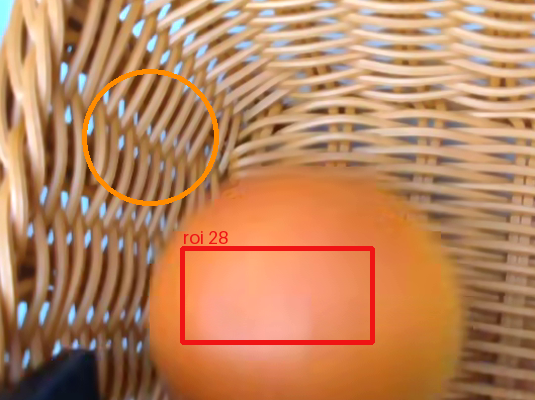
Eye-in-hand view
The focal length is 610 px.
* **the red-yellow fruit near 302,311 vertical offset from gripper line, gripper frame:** 0.4 inches up
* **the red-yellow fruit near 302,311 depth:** 4.8 inches
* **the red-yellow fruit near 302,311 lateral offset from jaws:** 0.2 inches to the left
